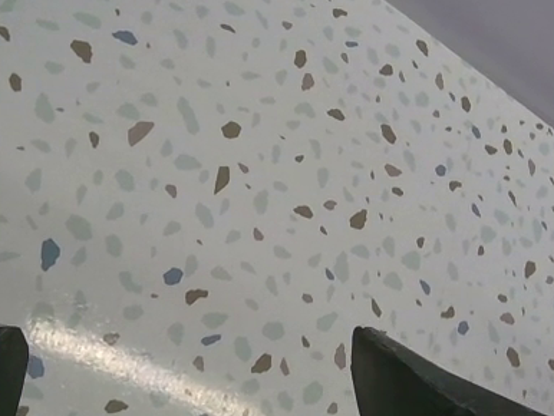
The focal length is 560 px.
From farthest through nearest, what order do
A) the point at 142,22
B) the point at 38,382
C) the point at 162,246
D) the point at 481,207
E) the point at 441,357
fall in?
the point at 481,207
the point at 441,357
the point at 142,22
the point at 162,246
the point at 38,382

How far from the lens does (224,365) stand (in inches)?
15.78

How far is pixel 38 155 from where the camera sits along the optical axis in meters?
0.371

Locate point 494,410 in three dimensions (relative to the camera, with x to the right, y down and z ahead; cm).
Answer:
(3.5, 3.3, 9.1)

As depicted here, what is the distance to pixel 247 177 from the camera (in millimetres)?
458

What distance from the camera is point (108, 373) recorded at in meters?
0.355

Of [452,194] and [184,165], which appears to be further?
[452,194]

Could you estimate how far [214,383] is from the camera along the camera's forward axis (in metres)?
0.392

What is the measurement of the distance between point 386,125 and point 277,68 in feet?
0.415

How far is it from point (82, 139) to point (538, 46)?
0.523 metres

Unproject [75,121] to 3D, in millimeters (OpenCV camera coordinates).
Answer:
(-145, -62, 393)

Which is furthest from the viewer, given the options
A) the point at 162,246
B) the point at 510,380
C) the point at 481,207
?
the point at 481,207

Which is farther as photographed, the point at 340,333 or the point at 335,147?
the point at 335,147

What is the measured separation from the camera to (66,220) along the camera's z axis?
36.9 cm

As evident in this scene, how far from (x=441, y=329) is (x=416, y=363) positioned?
0.435 meters

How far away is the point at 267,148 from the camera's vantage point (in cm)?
47.8

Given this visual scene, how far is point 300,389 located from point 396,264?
15.5 cm

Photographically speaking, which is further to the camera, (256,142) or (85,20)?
(256,142)

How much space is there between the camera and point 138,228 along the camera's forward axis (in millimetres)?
395

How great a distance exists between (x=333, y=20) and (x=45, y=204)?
0.341 metres

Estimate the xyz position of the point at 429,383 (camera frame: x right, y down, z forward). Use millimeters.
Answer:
(28, 32, 103)

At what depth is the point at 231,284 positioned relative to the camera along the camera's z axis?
422mm

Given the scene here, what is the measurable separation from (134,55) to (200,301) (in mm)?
198
